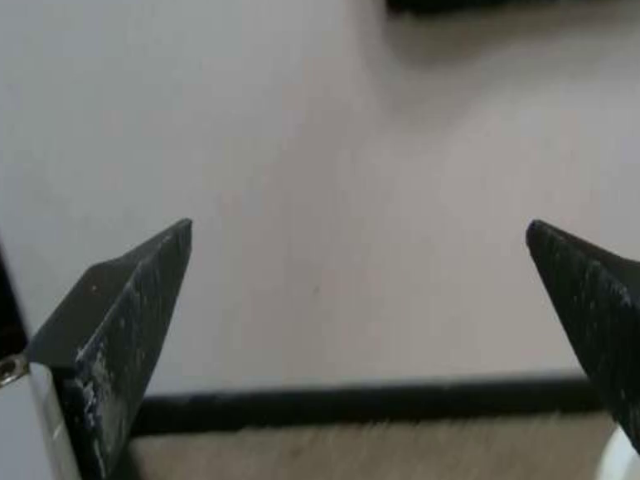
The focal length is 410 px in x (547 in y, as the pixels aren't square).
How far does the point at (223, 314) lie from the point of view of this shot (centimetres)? 49.2 centimetres
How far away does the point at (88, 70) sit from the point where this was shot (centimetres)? 39.4 centimetres
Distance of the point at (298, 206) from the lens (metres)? 0.440 metres
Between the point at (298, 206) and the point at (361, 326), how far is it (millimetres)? 142 millimetres
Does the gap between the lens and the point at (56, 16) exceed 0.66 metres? no
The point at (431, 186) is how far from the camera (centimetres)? 43.3 centimetres
